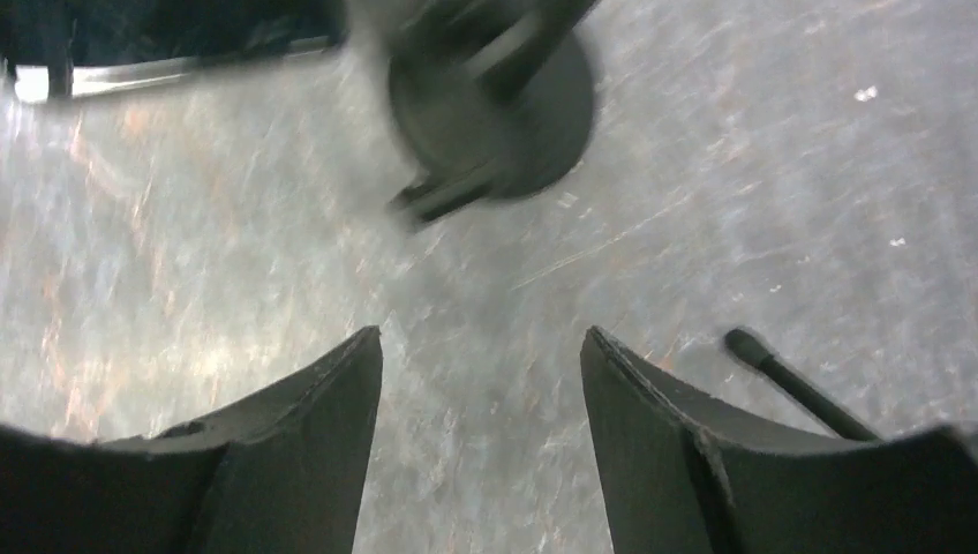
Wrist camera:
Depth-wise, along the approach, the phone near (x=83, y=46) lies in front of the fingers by 139 mm.
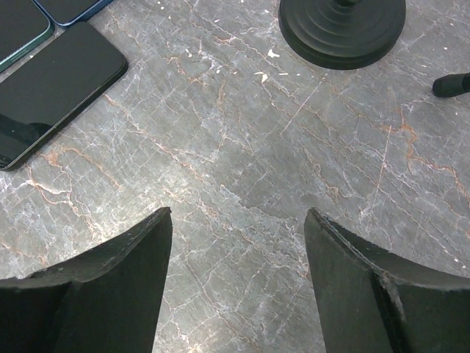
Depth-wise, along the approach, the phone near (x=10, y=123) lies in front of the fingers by 129 mm.
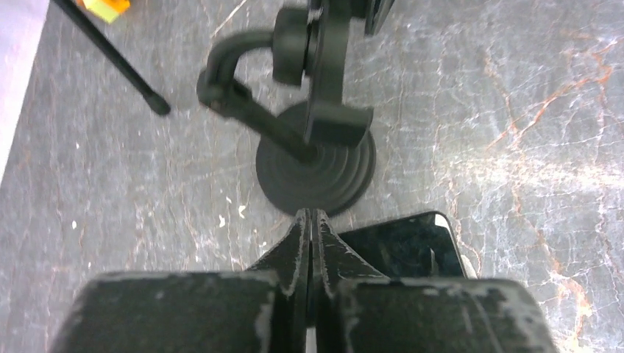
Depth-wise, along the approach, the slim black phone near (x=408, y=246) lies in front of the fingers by 39 mm.
